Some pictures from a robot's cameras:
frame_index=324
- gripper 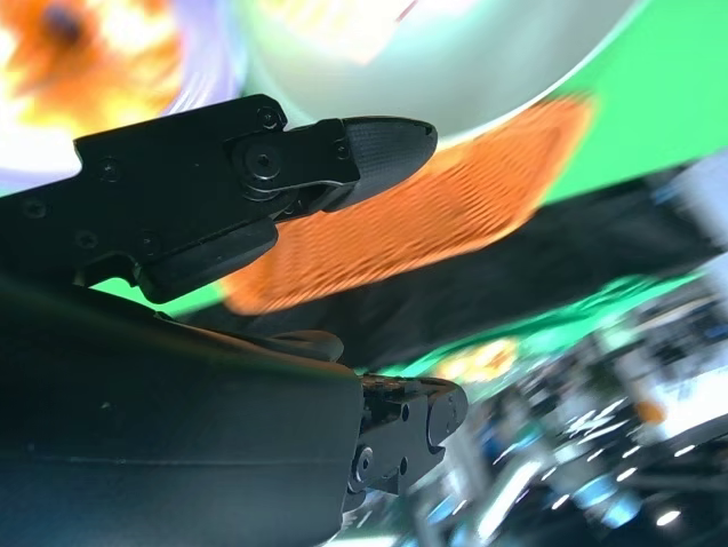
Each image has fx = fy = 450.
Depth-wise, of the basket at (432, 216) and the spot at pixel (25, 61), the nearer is the spot at pixel (25, 61).
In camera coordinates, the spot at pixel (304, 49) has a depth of 26.9 centimeters.
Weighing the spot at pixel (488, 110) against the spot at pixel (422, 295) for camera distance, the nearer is the spot at pixel (488, 110).
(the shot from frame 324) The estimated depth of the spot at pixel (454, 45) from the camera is 28.9 centimeters.
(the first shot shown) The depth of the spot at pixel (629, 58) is 39.1 centimeters.
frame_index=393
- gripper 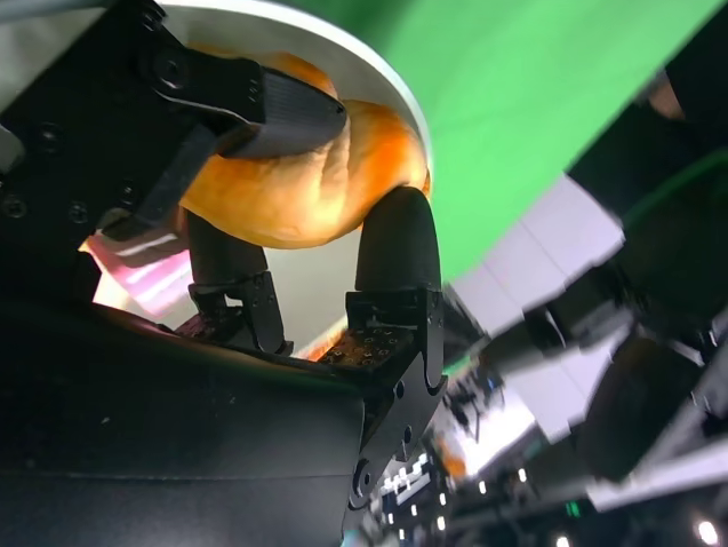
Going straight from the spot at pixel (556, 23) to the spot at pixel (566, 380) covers 251.0 centimeters.
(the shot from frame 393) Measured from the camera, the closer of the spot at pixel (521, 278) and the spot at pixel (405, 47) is the spot at pixel (405, 47).
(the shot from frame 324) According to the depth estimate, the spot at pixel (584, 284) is 95.0 centimeters from the camera.
